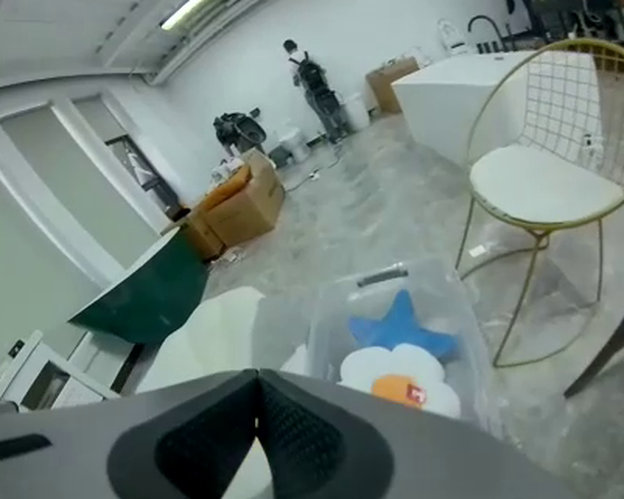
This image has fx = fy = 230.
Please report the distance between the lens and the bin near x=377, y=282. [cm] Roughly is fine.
Roughly 80 cm.
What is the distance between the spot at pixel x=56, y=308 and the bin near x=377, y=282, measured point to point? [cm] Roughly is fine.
Roughly 218 cm in a straight line.
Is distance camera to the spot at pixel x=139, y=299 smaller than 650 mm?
no
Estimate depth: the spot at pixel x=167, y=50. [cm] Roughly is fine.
I'd estimate 282 cm.
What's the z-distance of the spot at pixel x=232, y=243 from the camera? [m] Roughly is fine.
The spot at pixel x=232, y=243 sits about 2.25 m away.
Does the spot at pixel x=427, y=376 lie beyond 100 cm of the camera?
no
